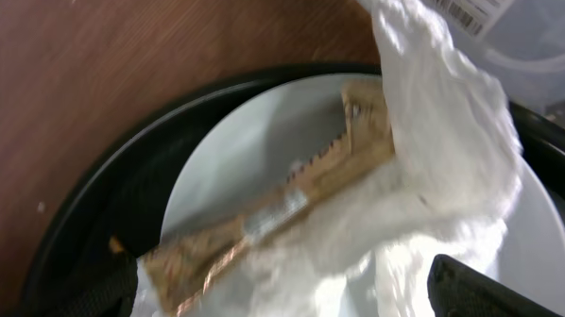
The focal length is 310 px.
sensor-to-spot at (x=548, y=202) distance	128 mm
Euclidean the spot at (x=170, y=39)–the spot at (x=213, y=75)	42 mm
further back: the spot at (x=34, y=158) or the spot at (x=513, y=255)	The spot at (x=34, y=158)
distance between the spot at (x=548, y=202) and the spot at (x=513, y=255)	27 mm
